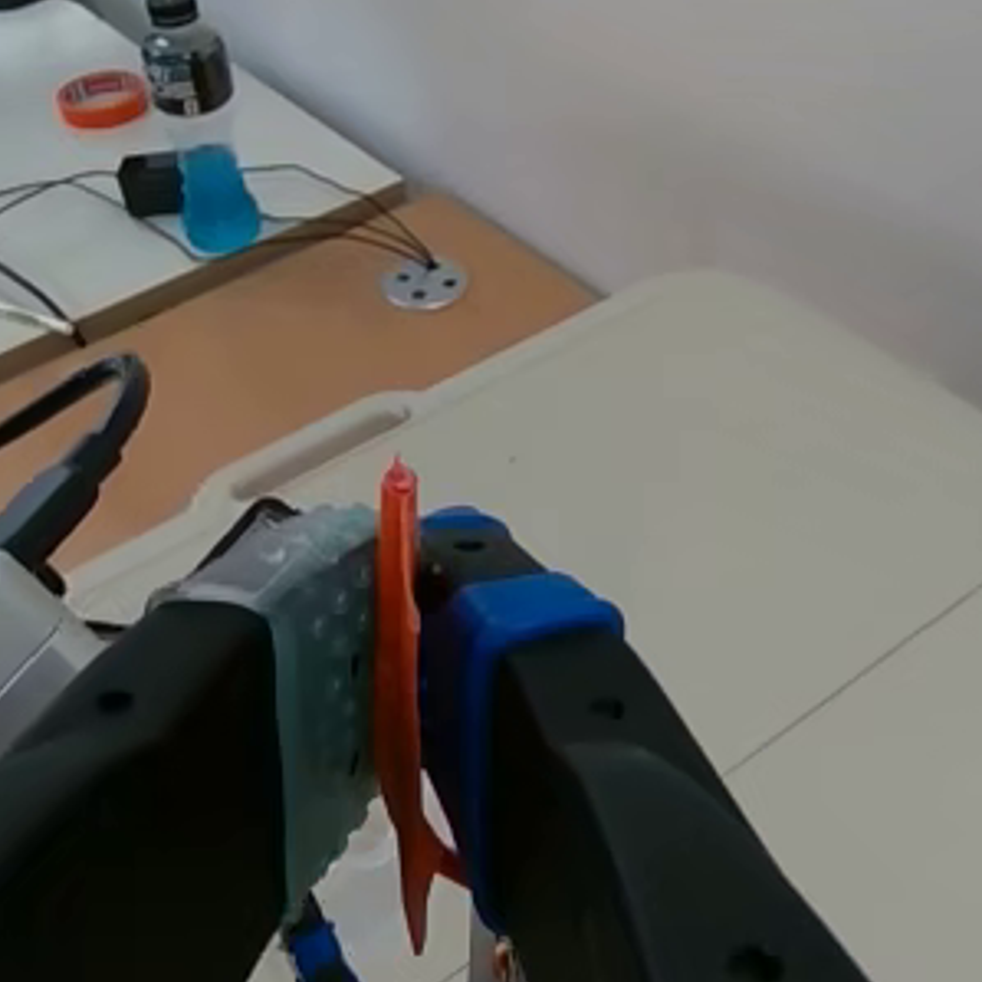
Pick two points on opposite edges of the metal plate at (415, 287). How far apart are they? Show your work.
True size ≈ 7.5 cm
Opposite edges: (382, 285), (468, 285)
Size in the image = 468 - 382 = 86 px
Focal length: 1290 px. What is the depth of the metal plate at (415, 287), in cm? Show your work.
Distance = focal length · true size / size in the image = 1290 · 7.5 / 86 = 112.5 cm
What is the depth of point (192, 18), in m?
1.026
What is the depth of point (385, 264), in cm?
114.8
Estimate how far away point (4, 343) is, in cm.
107.3
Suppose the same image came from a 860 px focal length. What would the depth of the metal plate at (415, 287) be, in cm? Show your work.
Distance = focal length · true size / size in the image = 860 · 7.5 / 86 = 75.0 cm
